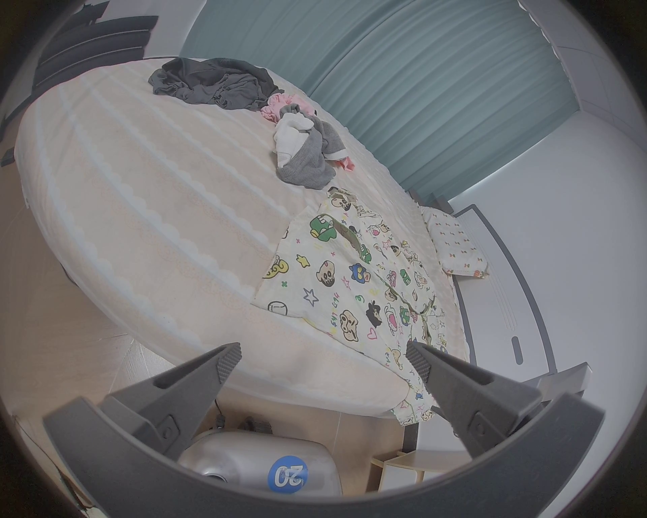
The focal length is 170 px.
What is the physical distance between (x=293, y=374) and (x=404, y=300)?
34.5 centimetres

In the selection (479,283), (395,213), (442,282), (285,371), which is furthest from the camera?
(479,283)

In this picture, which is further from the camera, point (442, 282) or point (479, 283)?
point (479, 283)

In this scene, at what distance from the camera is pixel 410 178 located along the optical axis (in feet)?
5.05

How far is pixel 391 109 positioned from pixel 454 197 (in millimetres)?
1077

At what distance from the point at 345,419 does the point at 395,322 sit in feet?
0.78

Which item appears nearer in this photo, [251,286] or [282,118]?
[251,286]

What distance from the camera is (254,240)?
228mm

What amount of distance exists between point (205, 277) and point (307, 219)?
171mm

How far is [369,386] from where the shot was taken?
0.798 feet

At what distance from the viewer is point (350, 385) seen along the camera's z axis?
22.6cm

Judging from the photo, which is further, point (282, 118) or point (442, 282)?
point (442, 282)

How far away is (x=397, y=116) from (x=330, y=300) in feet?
5.43

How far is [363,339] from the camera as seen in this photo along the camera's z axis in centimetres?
26.7

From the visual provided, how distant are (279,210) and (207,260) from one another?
0.497 feet

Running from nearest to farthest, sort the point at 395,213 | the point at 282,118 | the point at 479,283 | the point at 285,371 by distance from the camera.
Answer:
the point at 285,371
the point at 282,118
the point at 395,213
the point at 479,283

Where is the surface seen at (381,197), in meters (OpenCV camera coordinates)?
(0.261, -0.273, 0.728)

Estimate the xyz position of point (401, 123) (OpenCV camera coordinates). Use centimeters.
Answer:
(67.3, -115.1, 117.6)

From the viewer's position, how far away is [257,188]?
27.7cm

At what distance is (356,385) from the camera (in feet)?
0.76

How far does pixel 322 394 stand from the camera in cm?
20.5

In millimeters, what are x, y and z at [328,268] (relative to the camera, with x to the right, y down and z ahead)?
(9, 16, 284)

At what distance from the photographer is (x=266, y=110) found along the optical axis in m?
0.41
